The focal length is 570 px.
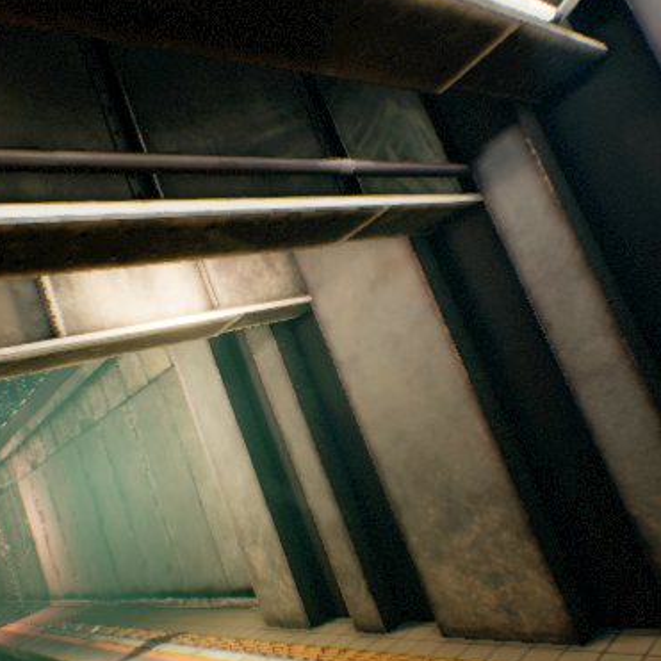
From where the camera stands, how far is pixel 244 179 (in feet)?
13.2

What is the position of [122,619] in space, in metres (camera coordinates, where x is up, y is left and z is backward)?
(-7.05, 5.10, -13.10)

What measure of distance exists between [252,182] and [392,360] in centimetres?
297

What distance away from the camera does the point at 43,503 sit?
19314 millimetres

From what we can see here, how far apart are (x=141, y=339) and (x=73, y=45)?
2.83 meters

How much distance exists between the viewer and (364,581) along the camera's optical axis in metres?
7.21

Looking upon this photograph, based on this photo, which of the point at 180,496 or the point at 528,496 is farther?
the point at 180,496

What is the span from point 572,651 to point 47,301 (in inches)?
225

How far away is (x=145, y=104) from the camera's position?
12.0 feet

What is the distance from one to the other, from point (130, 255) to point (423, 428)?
3819 millimetres

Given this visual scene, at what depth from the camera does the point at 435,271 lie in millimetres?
6098

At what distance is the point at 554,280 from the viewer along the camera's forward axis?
16.6 ft

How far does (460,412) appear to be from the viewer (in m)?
5.89

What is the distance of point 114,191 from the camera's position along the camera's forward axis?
129 inches

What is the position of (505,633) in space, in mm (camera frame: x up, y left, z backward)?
(-3097, -1746, -5934)

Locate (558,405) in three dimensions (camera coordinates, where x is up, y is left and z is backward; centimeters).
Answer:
(-71, -209, -558)

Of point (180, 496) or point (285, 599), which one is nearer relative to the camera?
point (285, 599)

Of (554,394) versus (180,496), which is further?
(180,496)

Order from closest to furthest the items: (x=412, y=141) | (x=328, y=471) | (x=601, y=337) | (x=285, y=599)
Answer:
(x=601, y=337), (x=412, y=141), (x=328, y=471), (x=285, y=599)

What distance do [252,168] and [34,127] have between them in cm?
128

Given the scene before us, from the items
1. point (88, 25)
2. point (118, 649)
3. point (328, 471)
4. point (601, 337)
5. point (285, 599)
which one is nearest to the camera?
point (88, 25)

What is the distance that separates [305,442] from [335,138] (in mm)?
4186

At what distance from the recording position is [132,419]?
12990 mm
